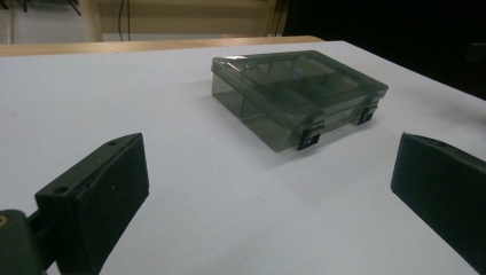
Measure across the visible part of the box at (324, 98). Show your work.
Real span ≈ 20.9 cm
Opposite edges: (224, 105), (384, 94)
Span in the image = √((384 − 224)² + (105 − 94)²) = 160 px
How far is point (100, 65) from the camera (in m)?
0.322
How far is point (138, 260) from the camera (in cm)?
14.4
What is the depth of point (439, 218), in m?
0.078
